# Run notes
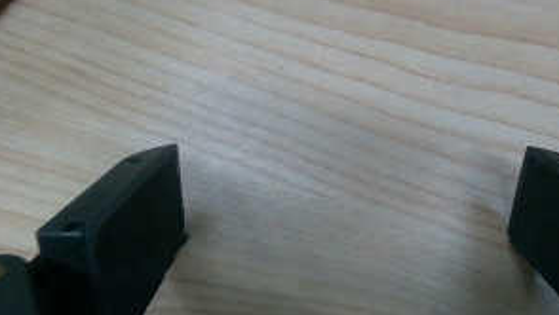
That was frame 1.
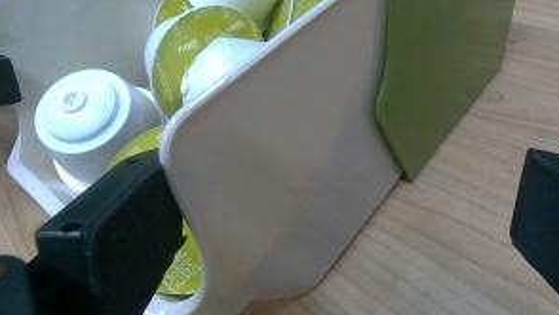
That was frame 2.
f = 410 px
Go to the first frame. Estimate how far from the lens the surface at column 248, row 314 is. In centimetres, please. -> About 9.4 cm.
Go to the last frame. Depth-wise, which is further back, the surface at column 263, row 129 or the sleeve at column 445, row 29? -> The sleeve at column 445, row 29.
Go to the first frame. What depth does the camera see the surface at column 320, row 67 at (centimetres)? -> About 12.3 cm.
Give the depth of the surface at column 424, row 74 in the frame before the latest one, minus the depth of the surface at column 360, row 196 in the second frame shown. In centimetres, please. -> -5.3 cm.
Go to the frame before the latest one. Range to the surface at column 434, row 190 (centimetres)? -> About 10.3 cm.
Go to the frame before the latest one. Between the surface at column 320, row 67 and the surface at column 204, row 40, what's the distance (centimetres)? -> About 3.8 cm.
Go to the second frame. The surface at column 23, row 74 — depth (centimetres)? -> About 17.7 cm.
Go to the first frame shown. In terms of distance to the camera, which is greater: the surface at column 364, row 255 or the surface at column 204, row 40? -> The surface at column 204, row 40.
